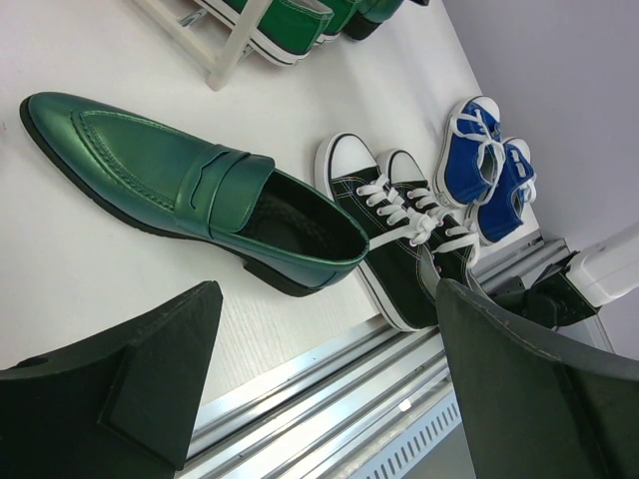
Input: A mislabeled point sits on the black sneaker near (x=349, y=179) although it was supposed to mark the glossy dark green loafer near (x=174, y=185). Is the mistake an offset to the right or left?
a. left b. right
Output: b
Input: If the robot grabbed the black sneaker when it meant to grab the glossy dark green loafer, did it err to the left or right?
a. right b. left
Output: a
